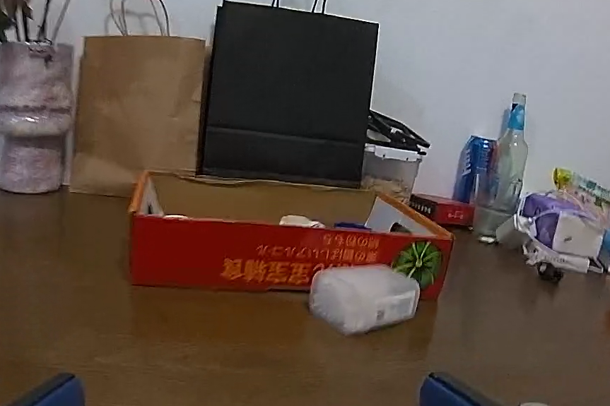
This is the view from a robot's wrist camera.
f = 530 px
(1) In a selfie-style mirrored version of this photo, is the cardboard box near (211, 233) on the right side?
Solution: yes
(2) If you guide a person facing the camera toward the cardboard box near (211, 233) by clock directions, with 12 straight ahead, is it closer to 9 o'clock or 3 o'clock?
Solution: 3 o'clock
